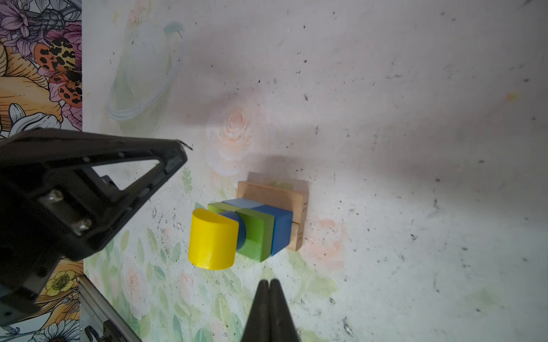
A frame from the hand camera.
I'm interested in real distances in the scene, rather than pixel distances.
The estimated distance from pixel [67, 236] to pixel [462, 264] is 242 mm.
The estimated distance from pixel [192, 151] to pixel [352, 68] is 211 mm.
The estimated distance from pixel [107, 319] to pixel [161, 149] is 565 mm.
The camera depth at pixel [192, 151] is 266 mm.
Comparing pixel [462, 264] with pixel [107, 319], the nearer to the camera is pixel [462, 264].
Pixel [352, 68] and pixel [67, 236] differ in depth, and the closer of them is pixel [67, 236].
